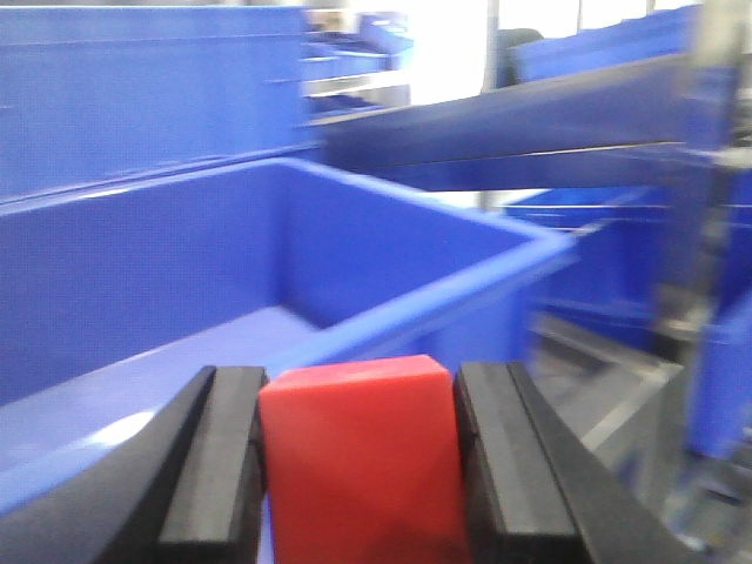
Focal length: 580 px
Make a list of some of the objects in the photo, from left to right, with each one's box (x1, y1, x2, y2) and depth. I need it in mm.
1. blue plastic bin: [0, 160, 571, 513], 544 mm
2. blue plastic bin: [0, 6, 313, 201], 537 mm

